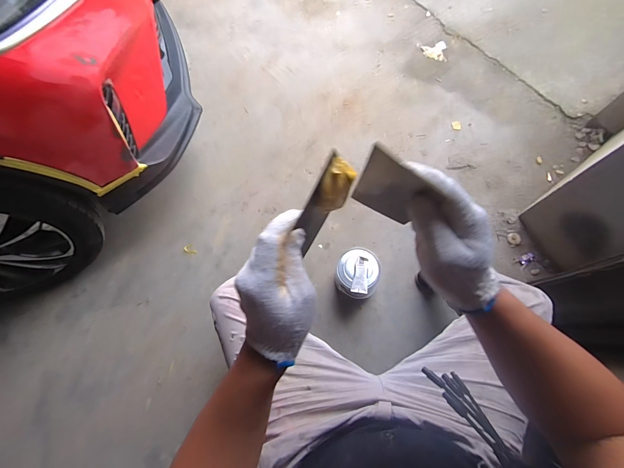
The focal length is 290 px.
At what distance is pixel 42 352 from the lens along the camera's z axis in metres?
1.080

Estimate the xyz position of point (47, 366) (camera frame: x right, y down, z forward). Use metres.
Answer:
(-0.963, 0.481, 1.055)

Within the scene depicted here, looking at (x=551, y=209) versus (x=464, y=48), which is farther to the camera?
(x=464, y=48)

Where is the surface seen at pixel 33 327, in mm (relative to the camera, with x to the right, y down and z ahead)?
(-1073, 361, 1115)

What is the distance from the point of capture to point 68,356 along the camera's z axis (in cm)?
107.2

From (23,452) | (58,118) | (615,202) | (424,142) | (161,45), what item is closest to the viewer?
(58,118)

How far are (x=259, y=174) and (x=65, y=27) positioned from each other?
2.512 feet

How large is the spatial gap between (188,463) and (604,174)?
119.7cm

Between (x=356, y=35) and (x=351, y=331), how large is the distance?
5.305 ft

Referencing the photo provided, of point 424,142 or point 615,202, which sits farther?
point 424,142

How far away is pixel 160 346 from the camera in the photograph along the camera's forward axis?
1.107 metres

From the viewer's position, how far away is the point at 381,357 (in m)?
1.029

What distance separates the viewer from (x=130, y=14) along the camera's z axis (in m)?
0.954

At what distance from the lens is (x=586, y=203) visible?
0.935 meters

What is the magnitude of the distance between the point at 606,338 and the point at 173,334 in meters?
1.361

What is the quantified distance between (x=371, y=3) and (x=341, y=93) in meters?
0.746

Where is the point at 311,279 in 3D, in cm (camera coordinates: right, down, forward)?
(-0.1, 18.0, 115.7)

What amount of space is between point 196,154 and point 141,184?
41.8 cm

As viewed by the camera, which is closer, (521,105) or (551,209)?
(551,209)

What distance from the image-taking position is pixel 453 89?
1.517 meters

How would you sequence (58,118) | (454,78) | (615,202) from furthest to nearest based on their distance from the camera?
(454,78) → (615,202) → (58,118)

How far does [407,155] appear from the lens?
4.510ft

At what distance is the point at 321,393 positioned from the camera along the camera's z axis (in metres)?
0.541
